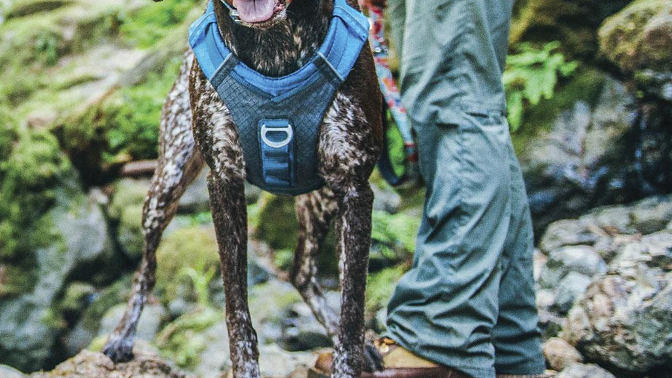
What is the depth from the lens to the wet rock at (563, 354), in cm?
349.0
